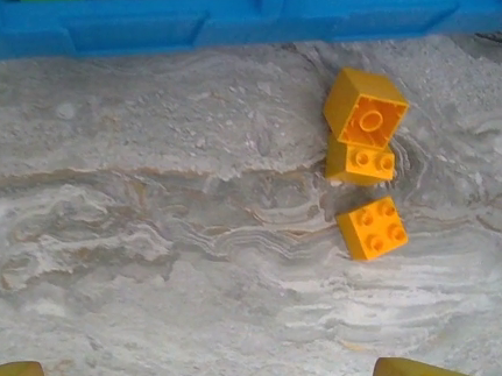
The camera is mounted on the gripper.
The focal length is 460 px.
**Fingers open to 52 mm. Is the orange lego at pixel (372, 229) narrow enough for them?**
yep

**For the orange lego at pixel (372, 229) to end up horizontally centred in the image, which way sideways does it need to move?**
left

